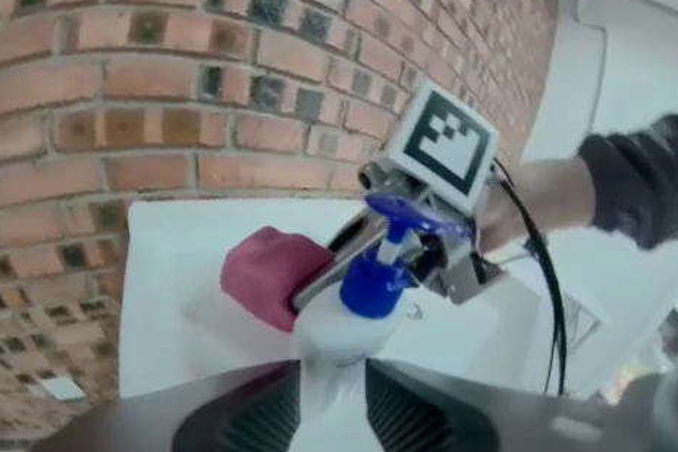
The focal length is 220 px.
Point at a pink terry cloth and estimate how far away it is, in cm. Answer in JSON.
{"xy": [270, 263], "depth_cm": 16.5}
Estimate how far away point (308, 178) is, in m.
0.40
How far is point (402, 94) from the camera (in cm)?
40.1
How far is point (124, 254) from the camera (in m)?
0.28
